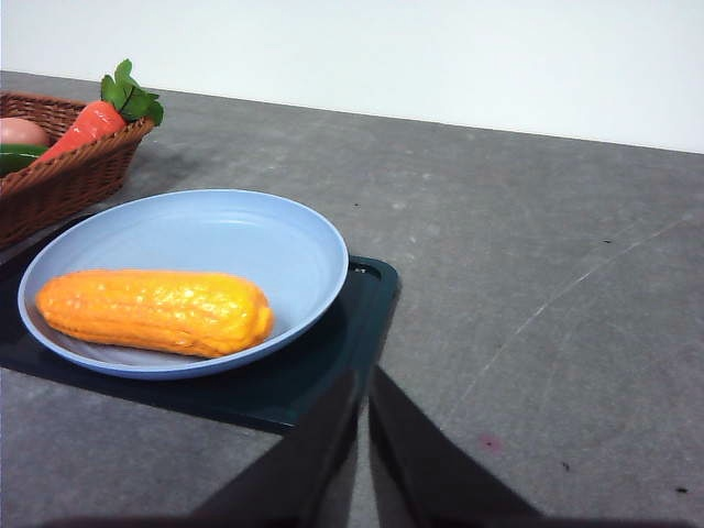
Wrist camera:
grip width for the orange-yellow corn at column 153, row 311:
4.3 centimetres
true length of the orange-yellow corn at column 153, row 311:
13.1 centimetres
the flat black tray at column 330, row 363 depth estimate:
29.1 centimetres
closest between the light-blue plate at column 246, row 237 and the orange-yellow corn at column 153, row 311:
the orange-yellow corn
